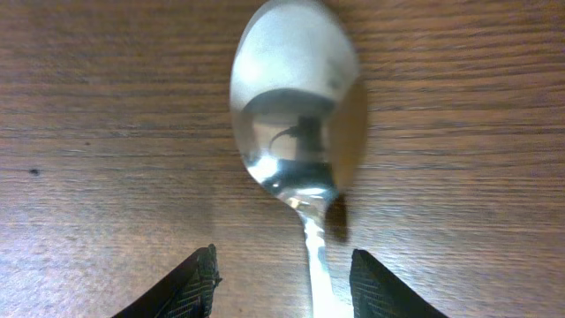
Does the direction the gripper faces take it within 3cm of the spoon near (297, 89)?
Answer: No
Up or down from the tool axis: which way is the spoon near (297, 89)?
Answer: Up
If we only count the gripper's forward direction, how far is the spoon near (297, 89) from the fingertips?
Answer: Around 14mm
